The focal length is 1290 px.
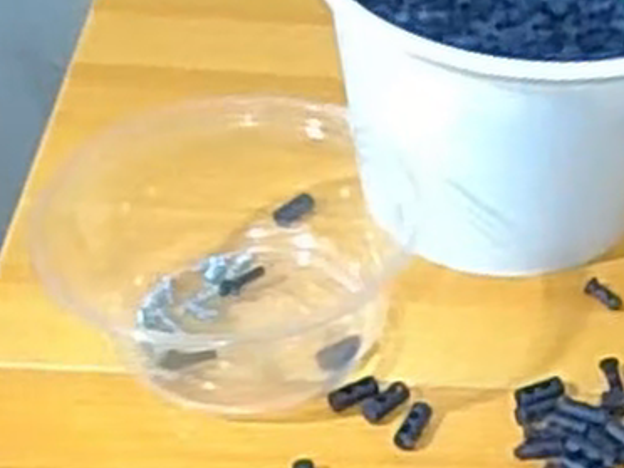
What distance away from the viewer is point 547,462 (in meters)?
0.43

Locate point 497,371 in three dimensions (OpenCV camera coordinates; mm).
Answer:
(68, 50, 464)

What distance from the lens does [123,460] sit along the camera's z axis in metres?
0.44

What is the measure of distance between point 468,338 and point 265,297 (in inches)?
3.12

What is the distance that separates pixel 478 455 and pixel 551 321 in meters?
0.07

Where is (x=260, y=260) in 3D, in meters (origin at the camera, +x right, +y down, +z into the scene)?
(-0.019, 0.011, 0.503)

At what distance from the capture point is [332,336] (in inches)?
18.82

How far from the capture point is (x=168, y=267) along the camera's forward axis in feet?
1.63

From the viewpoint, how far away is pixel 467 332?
480 mm

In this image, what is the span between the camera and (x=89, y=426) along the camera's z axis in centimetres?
45.0

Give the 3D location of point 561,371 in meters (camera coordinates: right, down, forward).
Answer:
(0.091, 0.050, 0.464)

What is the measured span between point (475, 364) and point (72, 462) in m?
0.15

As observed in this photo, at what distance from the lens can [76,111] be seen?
1.939 ft

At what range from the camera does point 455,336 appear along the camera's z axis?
0.48m

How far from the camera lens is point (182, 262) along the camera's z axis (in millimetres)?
497
